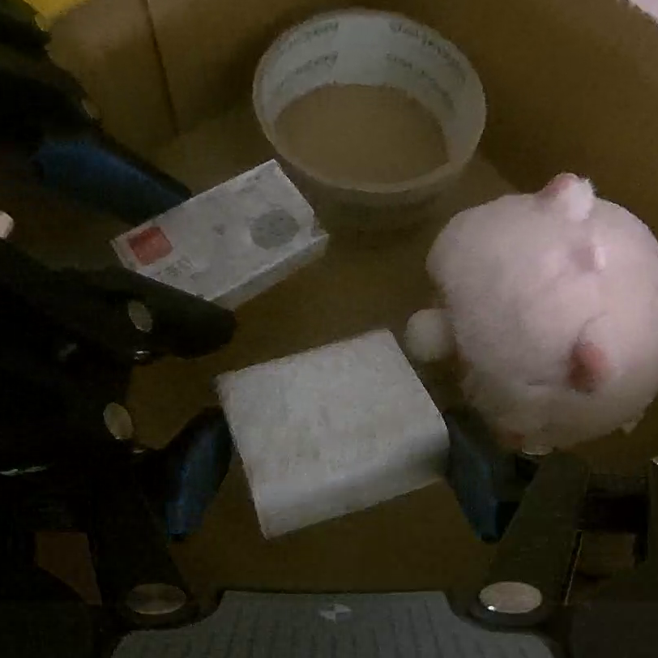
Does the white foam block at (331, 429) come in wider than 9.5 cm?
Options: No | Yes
No
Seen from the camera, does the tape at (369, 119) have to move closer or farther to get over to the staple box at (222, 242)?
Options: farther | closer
closer
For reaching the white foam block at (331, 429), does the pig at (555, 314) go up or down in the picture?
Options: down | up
down
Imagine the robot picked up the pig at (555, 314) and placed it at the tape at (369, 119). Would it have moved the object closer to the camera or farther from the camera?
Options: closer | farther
farther
